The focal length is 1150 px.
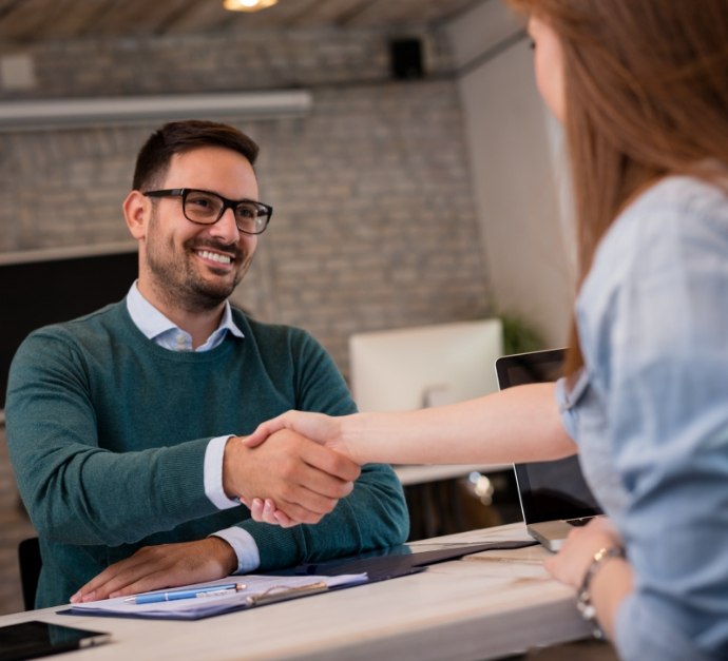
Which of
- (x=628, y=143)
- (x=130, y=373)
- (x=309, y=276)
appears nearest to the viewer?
(x=628, y=143)

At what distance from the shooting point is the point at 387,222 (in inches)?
288

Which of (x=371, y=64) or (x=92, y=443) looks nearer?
(x=92, y=443)

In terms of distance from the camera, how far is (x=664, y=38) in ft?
3.28

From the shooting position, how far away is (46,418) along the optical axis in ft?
6.63

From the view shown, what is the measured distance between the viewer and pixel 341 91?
24.0 feet

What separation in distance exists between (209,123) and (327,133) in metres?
4.82

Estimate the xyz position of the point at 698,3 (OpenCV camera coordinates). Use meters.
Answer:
(0.29, -0.28, 1.00)

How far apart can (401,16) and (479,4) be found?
0.50 metres

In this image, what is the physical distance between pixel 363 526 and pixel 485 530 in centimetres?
23

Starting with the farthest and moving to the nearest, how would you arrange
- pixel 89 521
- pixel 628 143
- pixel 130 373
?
pixel 130 373 > pixel 89 521 > pixel 628 143

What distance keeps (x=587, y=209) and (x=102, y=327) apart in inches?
57.8

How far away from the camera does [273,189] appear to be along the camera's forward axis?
23.1ft

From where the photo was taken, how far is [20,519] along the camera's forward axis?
6301 mm

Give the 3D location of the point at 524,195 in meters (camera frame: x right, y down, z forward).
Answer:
(0.98, -0.83, 7.02)

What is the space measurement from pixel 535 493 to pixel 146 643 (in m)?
0.86

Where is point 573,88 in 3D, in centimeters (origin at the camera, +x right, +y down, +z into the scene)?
(19, -22, 106)

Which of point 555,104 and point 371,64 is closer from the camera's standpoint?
point 555,104

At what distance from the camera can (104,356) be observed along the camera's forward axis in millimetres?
2250

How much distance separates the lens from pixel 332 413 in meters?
2.39

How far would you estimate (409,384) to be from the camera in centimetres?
439

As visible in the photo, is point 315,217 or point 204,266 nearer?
point 204,266

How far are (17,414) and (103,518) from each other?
35 centimetres
